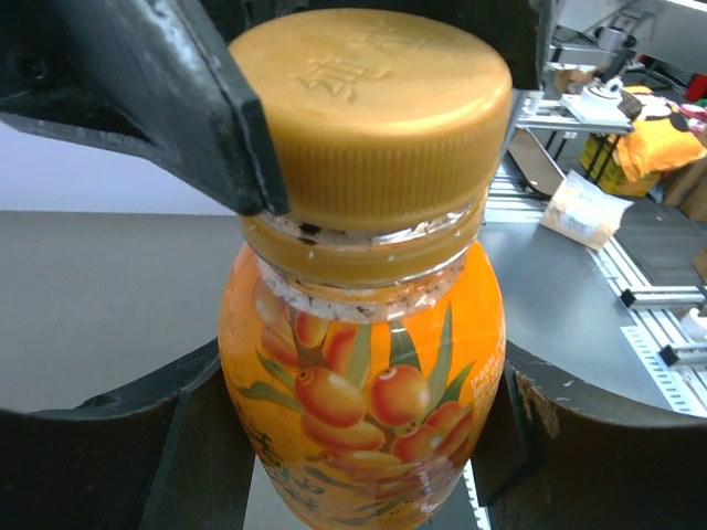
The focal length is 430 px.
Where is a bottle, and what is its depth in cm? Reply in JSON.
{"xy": [361, 326], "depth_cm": 7.3}
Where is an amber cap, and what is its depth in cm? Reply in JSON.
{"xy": [387, 104], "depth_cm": 5.1}
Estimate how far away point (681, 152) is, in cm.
231.7
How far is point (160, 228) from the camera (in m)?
0.785
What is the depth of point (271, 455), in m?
0.093
